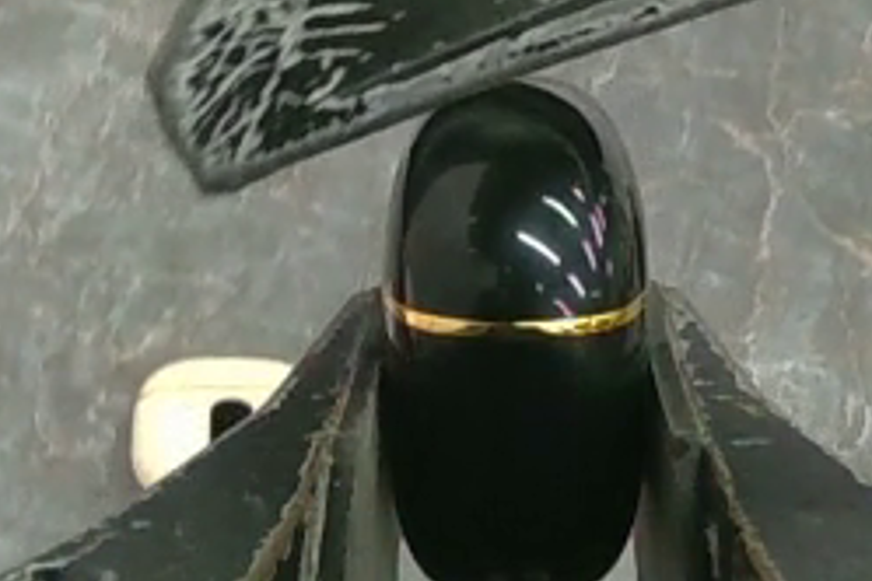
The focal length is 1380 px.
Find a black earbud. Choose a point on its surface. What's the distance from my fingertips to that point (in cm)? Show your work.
Where the fingertips would meet: pixel (526, 325), depth ≈ 14.9 cm
Black earbud: pixel (516, 393), depth ≈ 11.9 cm
Forward = object depth - fingertip depth = 11.9 - 14.9 = -3.0 cm
Right of the fingertips ≈ -0.1 cm
Down from the fingertips ≈ 0.2 cm
Straight-line distance = √(forward² + right² + down²) = √((-3.0)² + (-0.1)² + 0.2²) = 3.0 cm
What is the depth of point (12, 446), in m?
0.39
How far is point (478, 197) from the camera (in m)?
0.12
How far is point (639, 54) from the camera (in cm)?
58.6
